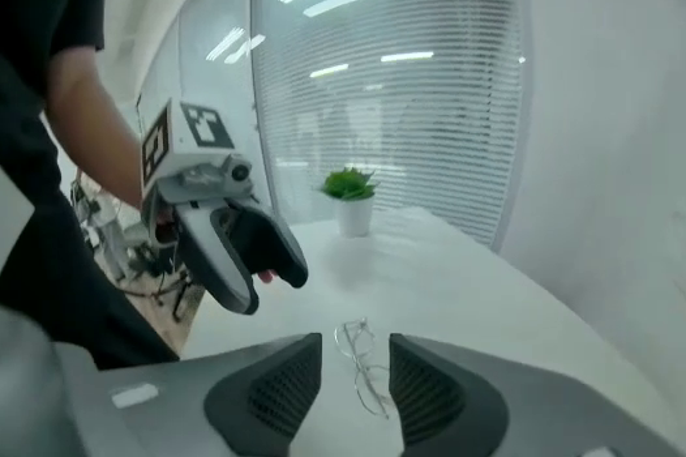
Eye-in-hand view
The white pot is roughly 78 mm across.
